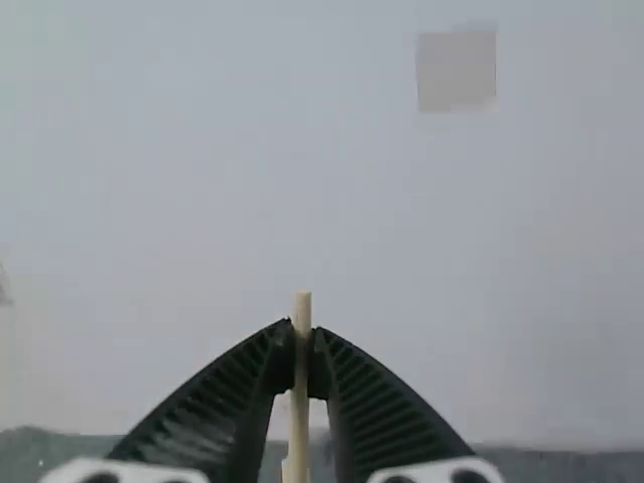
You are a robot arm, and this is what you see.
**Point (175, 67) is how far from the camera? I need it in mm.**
389

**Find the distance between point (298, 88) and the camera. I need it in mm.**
369

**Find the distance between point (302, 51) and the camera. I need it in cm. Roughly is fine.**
36

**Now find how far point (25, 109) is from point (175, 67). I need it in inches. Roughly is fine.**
7

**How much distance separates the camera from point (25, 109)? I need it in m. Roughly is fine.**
0.44

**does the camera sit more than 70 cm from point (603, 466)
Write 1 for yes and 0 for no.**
0

